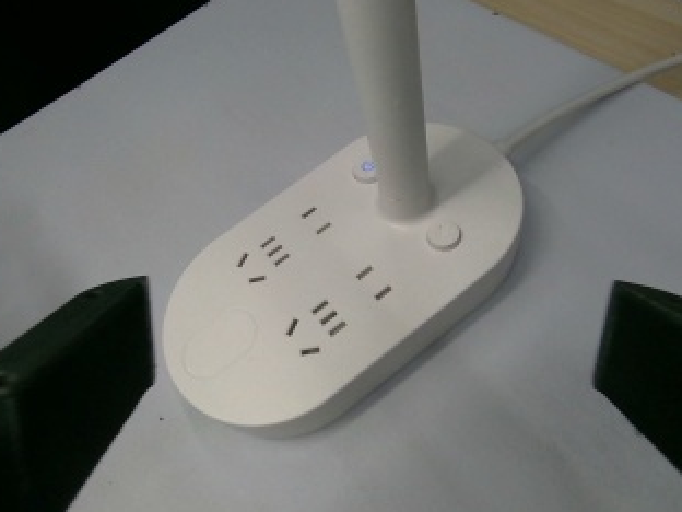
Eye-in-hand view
Q1. which is nearer, the surface at x=167, y=467 or the surface at x=5, y=272
Options: the surface at x=167, y=467 | the surface at x=5, y=272
A1. the surface at x=167, y=467

Q2. which is nearer, the surface at x=278, y=119 or the surface at x=554, y=202
Options: the surface at x=278, y=119 | the surface at x=554, y=202
A2. the surface at x=554, y=202

Q3. which is nearer, the surface at x=335, y=261 or the surface at x=586, y=106
Options: the surface at x=335, y=261 | the surface at x=586, y=106
A3. the surface at x=335, y=261

Q4. Could you estimate how far the surface at x=84, y=230 is from the camera?
Options: 57.6 cm | 29.7 cm
A4. 29.7 cm

Q5. Straight-line distance, the surface at x=167, y=467 to the surface at x=84, y=230?
Options: 8.2 cm | 16.5 cm
A5. 16.5 cm

Q6. What is the distance between the surface at x=554, y=202 and the surface at x=278, y=119, measured point to point?
Options: 8.9 cm | 4.5 cm | 17.4 cm | 34.2 cm
A6. 17.4 cm

